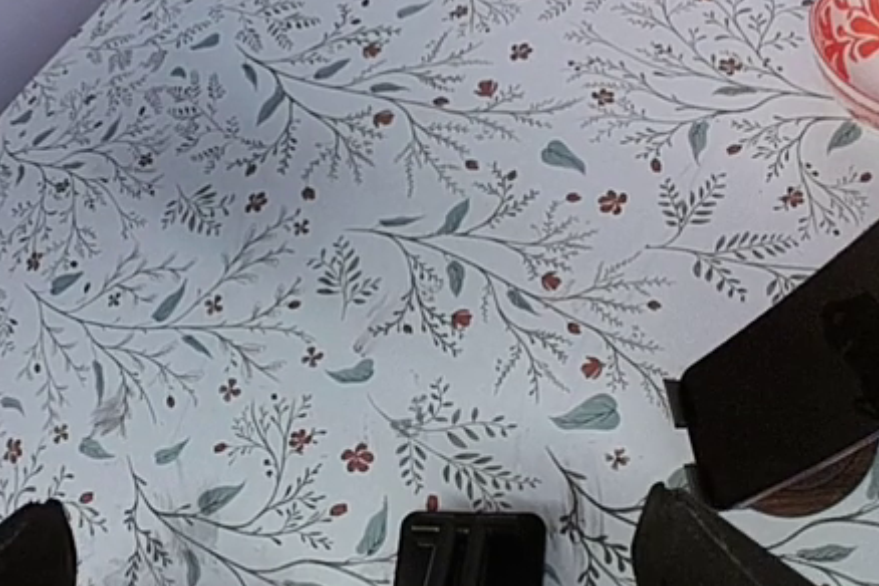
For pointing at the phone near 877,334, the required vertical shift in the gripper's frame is down.
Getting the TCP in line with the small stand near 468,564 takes 52 mm to the right and 164 mm down.
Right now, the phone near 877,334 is 215 mm from the gripper tips.
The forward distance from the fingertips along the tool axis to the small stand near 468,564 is 105 mm.
